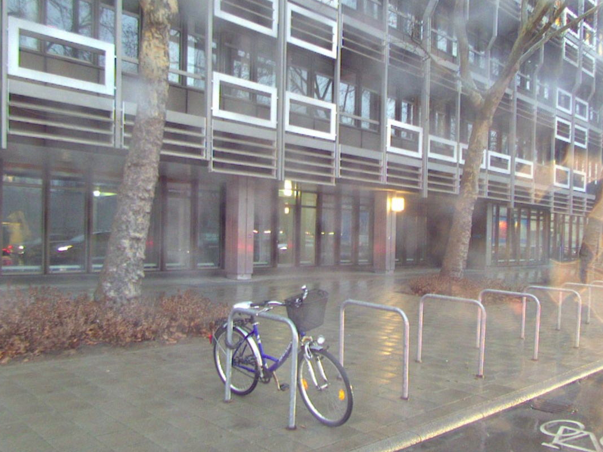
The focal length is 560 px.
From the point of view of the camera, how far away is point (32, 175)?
1783 cm

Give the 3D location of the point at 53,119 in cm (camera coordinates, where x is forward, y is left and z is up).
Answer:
(1254, 560, 232)

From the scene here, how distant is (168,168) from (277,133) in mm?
3471

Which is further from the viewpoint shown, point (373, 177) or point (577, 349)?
point (373, 177)

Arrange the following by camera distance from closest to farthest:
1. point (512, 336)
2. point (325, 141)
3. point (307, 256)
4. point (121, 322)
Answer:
1. point (121, 322)
2. point (512, 336)
3. point (325, 141)
4. point (307, 256)

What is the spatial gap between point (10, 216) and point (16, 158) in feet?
59.3

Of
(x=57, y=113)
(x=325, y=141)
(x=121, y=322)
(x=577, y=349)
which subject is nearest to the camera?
(x=121, y=322)

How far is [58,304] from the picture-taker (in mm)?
7491

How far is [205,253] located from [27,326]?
1691 cm

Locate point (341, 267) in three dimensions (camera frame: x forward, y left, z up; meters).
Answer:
(23.04, -1.63, -1.65)

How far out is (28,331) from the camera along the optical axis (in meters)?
6.37

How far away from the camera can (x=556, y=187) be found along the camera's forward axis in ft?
99.1

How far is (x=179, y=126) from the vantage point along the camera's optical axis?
49.0 feet

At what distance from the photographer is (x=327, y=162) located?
17615 millimetres

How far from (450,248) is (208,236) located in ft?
36.3

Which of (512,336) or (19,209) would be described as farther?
(19,209)

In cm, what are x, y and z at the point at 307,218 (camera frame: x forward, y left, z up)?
(2389, -24, 31)

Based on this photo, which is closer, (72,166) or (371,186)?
(72,166)

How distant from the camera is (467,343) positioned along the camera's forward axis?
8.24m

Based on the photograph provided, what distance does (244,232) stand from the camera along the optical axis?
17.0m

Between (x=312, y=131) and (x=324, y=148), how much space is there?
1349mm

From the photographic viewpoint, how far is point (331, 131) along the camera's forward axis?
17.6 m

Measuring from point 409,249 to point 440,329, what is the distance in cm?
2138
